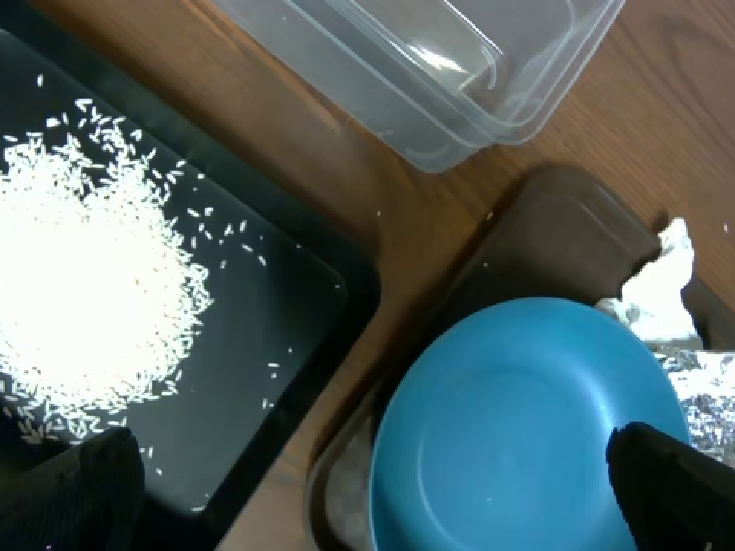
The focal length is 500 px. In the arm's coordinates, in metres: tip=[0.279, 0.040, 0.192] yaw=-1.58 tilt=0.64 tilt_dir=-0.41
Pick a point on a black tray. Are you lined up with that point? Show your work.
Black tray: pixel (296, 305)
Going straight down, the gripper lands at: (271, 377)
Error right in the image: about 0.013 m
Error up in the image: about 0.041 m
Image right, in the arm's axes = (cos(yaw), sin(yaw)) = (cos(-1.58), sin(-1.58)) = (-0.009, -1.000)
Image up, in the arm's axes = (-sin(yaw), cos(yaw)) = (1.000, -0.009)
Move = error right * image right + error up * image up = 0.013 * (-0.009, -1.000) + 0.041 * (1.000, -0.009) = (0.041, -0.013) m
New position = tip + move = (0.279, 0.040) + (0.041, -0.013) = (0.320, 0.027) m
Length of the move = sqrt(0.041^2 + (-0.013)^2) = 0.043 m
Lined up (within 0.02 m)? 0.043 >= 0.02, so no
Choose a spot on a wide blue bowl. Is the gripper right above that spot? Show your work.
Wide blue bowl: pixel (538, 375)
Going straight down, the gripper lands at: (271, 377)
Error right in the image: about 0.170 m
Error up in the image: about 0.001 m
Image right, in the arm's axes = (cos(yaw), sin(yaw)) = (cos(-1.58), sin(-1.58)) = (-0.009, -1.000)
Image up, in the arm's axes = (-sin(yaw), cos(yaw)) = (1.000, -0.009)
Move = error right * image right + error up * image up = 0.170 * (-0.009, -1.000) + 0.001 * (1.000, -0.009) = (-0.001, -0.170) m
New position = tip + move = (0.279, 0.040) + (-0.001, -0.170) = (0.278, -0.130) m
Length of the move = sqrt((-0.001)^2 + (-0.170)^2) = 0.170 m
Lined up (within 0.02 m)? 0.170 >= 0.02, so no
